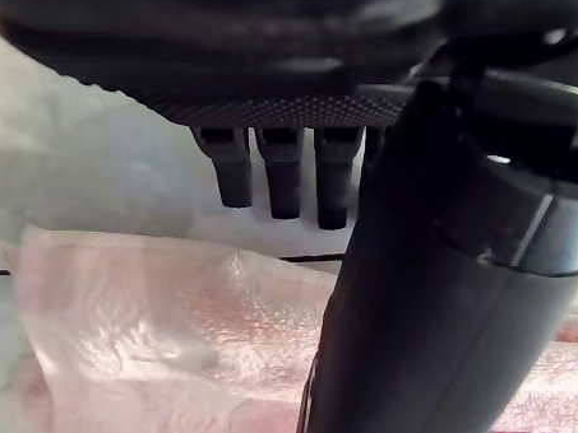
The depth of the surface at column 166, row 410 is 224 mm.
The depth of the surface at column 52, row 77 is 242 mm.
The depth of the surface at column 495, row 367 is 57 mm.
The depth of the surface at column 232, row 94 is 68 mm.
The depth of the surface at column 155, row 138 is 238 mm.
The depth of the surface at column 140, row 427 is 230 mm.
